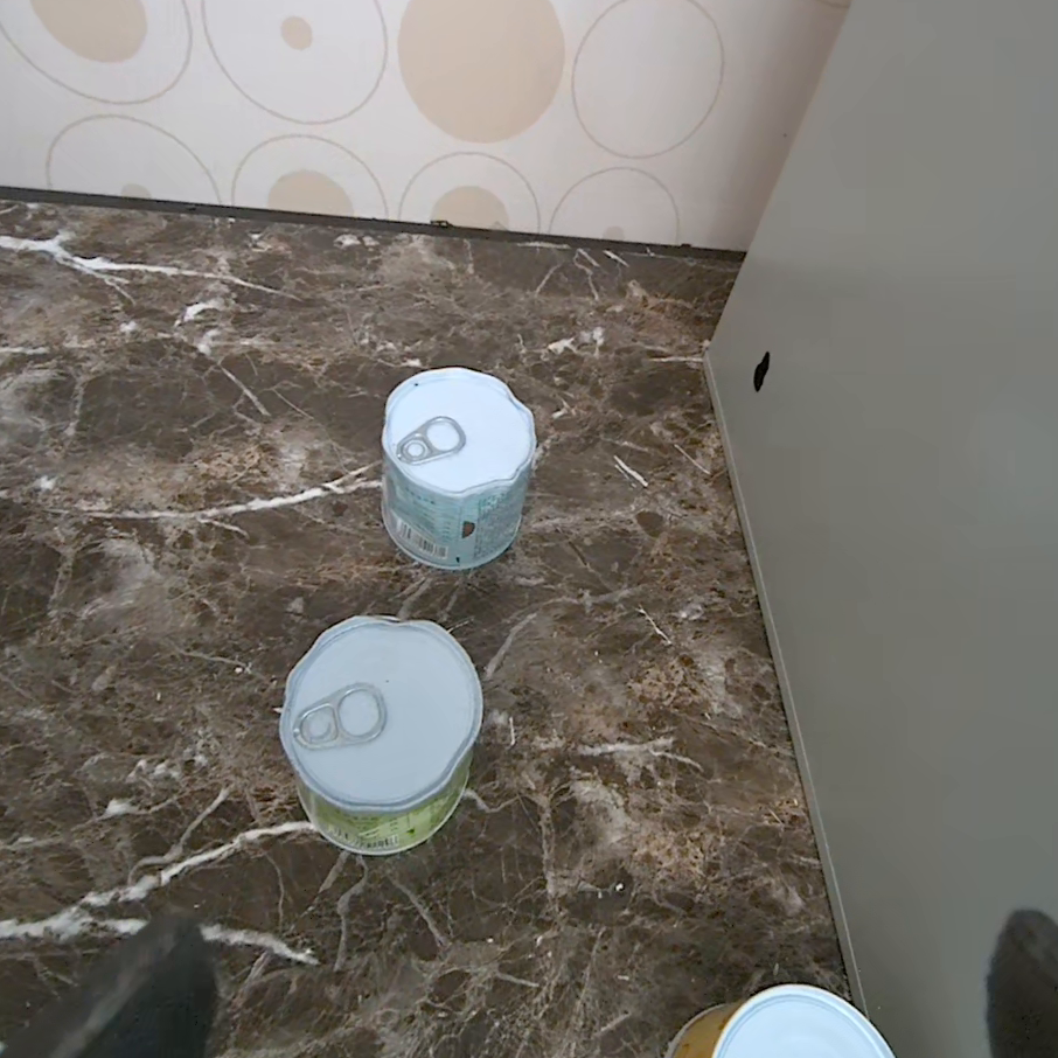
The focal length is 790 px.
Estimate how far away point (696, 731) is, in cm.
38.9
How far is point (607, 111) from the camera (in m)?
0.542
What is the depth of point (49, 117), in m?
0.490
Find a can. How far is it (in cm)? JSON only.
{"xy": [460, 430], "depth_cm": 38.0}
